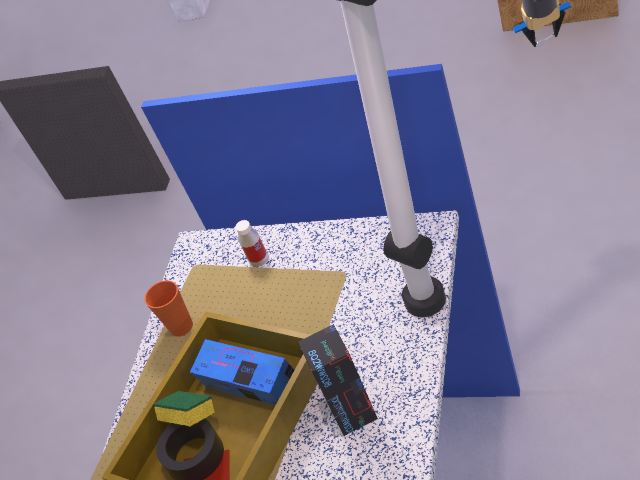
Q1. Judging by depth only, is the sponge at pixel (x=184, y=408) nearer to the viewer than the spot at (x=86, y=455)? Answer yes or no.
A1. Yes.

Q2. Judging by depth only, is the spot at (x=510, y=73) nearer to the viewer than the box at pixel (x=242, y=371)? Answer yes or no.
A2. No.

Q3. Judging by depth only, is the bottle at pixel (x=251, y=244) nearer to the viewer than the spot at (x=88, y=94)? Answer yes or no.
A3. Yes.

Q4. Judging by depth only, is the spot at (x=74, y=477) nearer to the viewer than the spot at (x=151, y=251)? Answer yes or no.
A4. Yes.

